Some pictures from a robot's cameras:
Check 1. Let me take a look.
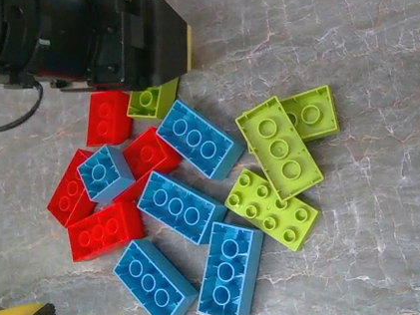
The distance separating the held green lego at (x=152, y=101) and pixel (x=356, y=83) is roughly 15.6 centimeters.
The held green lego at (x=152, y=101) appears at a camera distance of 31.8 centimeters.
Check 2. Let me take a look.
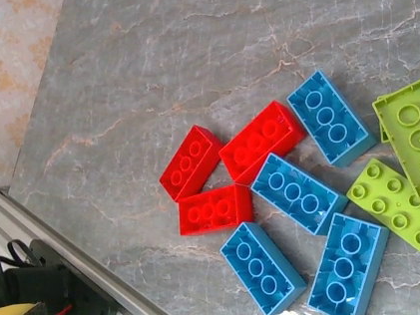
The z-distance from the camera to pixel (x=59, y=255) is 48.6 centimeters.
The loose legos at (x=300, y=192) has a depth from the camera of 26.5 centimeters.
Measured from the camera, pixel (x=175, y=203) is 37.8 centimeters away.
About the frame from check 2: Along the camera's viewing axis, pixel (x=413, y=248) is 22.9 centimeters out.
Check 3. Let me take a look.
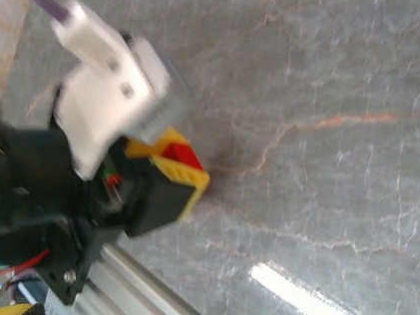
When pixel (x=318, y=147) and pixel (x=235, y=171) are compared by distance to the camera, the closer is pixel (x=318, y=147).
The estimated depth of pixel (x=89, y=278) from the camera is 42.2 centimeters.
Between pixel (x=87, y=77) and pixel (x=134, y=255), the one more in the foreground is pixel (x=87, y=77).
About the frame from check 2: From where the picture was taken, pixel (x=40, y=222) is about 54.9 centimeters away.
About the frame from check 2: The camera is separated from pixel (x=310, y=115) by 28.0 centimeters.
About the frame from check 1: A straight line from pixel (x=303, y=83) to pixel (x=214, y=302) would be 16.9 centimeters long.
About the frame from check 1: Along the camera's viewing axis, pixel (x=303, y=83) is 27.9 centimeters out.
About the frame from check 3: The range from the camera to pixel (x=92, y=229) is 23.1 centimeters.
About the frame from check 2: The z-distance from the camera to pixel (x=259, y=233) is 28.8 centimeters.
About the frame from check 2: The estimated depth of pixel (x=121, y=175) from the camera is 44.4 centimeters.
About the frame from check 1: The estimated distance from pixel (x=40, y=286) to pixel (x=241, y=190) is 23.7 centimeters.
